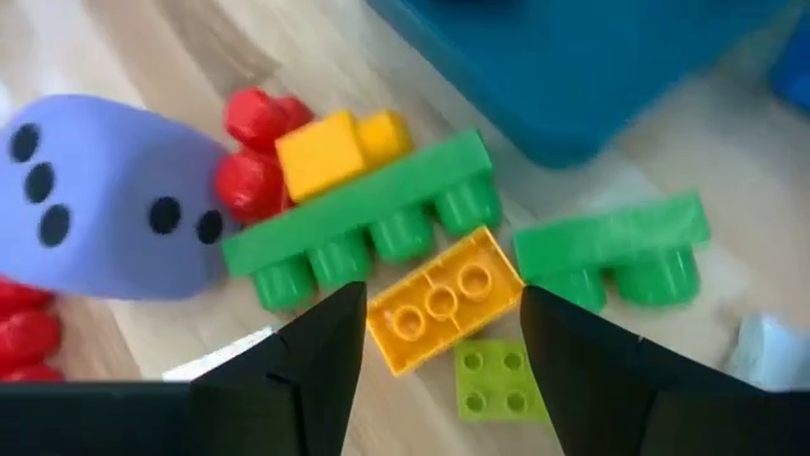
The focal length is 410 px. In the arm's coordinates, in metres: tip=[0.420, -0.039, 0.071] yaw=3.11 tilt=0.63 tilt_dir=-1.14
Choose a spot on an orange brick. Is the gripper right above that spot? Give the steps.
Orange brick: pixel (460, 291)
Where the gripper would land: (478, 304)
Gap right in the picture ≈ -0.008 m
Gap up in the picture ≈ 0.005 m
Picture right, in the arm's axes = (cos(yaw), sin(yaw)) = (cos(3.11), sin(3.11)) = (-1.000, 0.032)
Picture up, in the arm's axes = (-sin(yaw), cos(yaw)) = (-0.032, -1.000)
Move = gap right * picture right + gap up * picture up = -0.008 * (-1.000, 0.032) + 0.005 * (-0.032, -1.000) = (0.008, -0.005) m
Goal = tip + move = (0.420, -0.039) + (0.008, -0.005) = (0.428, -0.044) m
Distance to move = sqrt(0.008^2 + (-0.005)^2) = 0.009 m
Lined up (within 0.02 m)? 0.009 < 0.02, so yes
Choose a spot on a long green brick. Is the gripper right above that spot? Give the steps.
Long green brick: pixel (451, 162)
Where the gripper would land: (478, 304)
Gap right in the picture ≈ -0.008 m
Gap up in the picture ≈ 0.056 m
Picture right, in the arm's axes = (cos(yaw), sin(yaw)) = (cos(3.11), sin(3.11)) = (-1.000, 0.032)
Picture up, in the arm's axes = (-sin(yaw), cos(yaw)) = (-0.032, -1.000)
Move = gap right * picture right + gap up * picture up = -0.008 * (-1.000, 0.032) + 0.056 * (-0.032, -1.000) = (0.006, -0.056) m
Goal = tip + move = (0.420, -0.039) + (0.006, -0.056) = (0.426, -0.095) m
Distance to move = sqrt(0.006^2 + (-0.056)^2) = 0.056 m
Lined up (within 0.02 m)? 0.056 >= 0.02, so no
